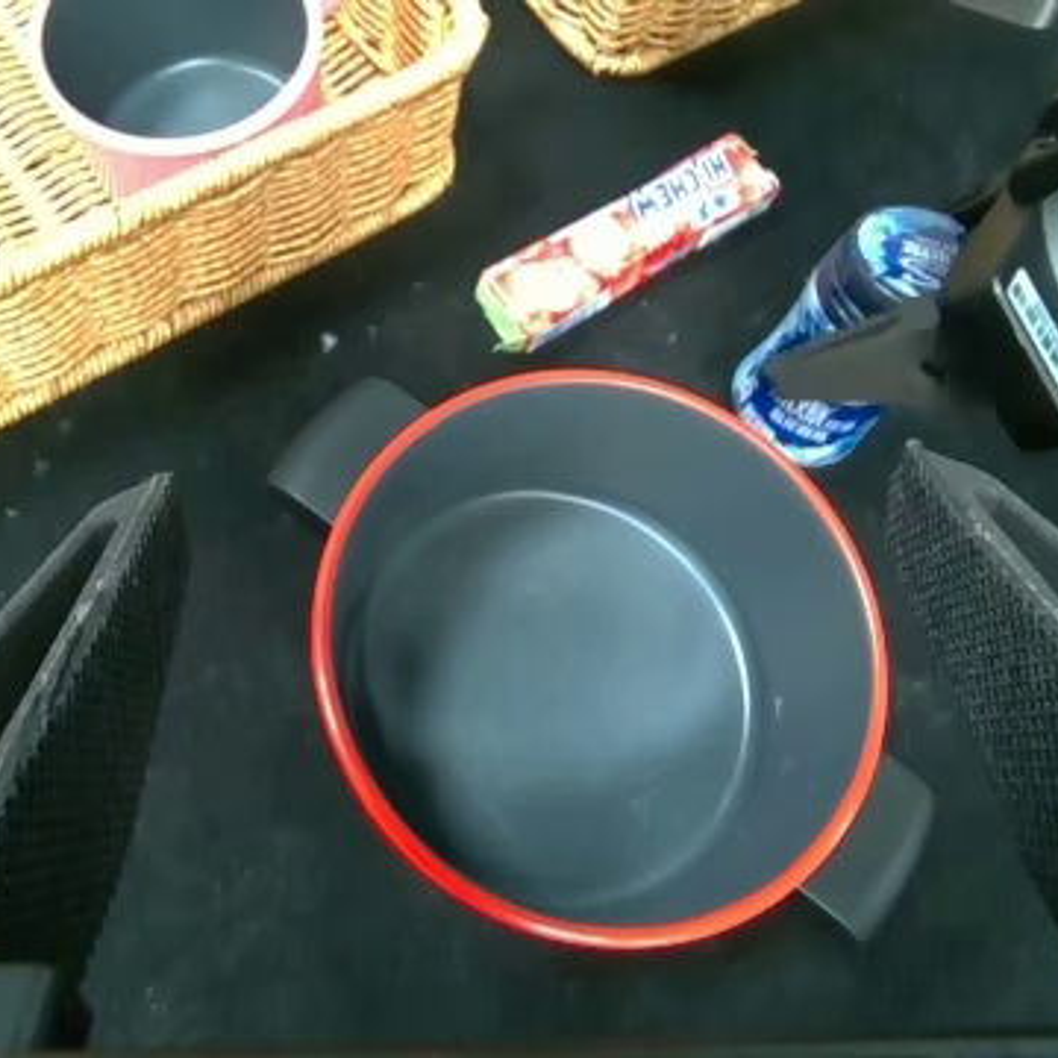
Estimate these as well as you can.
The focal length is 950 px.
the red-pink candy stick at (627, 242), width
Report lengths in cm. Leave out the unit.
=> 3
